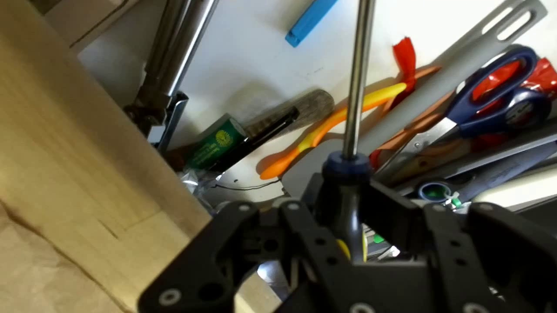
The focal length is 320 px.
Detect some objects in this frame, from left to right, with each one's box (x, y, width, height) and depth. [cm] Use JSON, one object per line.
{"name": "metal tongs", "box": [124, 0, 94, 153], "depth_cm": 28.8}
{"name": "green cylinder", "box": [186, 118, 62, 51], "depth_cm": 30.4}
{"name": "black pen", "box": [207, 107, 92, 65], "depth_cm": 30.8}
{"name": "orange yellow plastic tool", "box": [260, 83, 146, 97], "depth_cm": 27.4}
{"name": "gray plastic spatula", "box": [282, 0, 265, 197], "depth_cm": 24.9}
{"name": "blue plastic clip", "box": [285, 0, 52, 47], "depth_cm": 26.4}
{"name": "blue handled scissors", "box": [374, 47, 177, 135], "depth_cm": 26.7}

